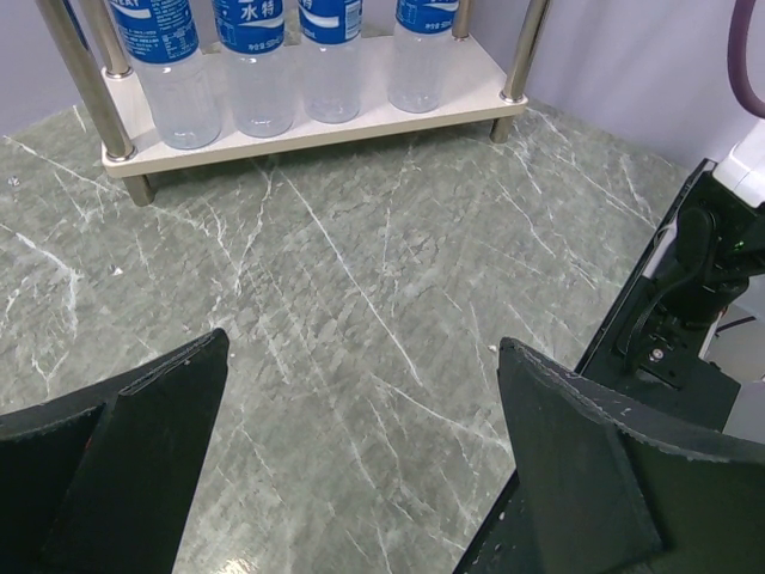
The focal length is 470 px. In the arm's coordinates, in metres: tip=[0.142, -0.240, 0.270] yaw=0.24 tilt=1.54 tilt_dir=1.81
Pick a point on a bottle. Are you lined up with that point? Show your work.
Bottle: pixel (158, 30)
Spot straight below the gripper: (343, 520)
Gap right in the picture ≈ -0.185 m
Gap up in the picture ≈ 0.335 m
Picture right, in the arm's axes = (cos(yaw), sin(yaw)) = (cos(0.24), sin(0.24)) = (0.971, 0.238)
Picture up, in the arm's axes = (-sin(yaw), cos(yaw)) = (-0.238, 0.971)
Move = gap right × picture right + gap up × picture up = -0.185 × (0.971, 0.238) + 0.335 × (-0.238, 0.971) = (-0.259, 0.281) m
New position = tip + move = (0.142, -0.240) + (-0.259, 0.281) = (-0.117, 0.041) m
Length of the move = √((-0.259)² + 0.281²) = 0.382 m
Lined up (within 0.02 m)? 0.382 ≥ 0.02, so no
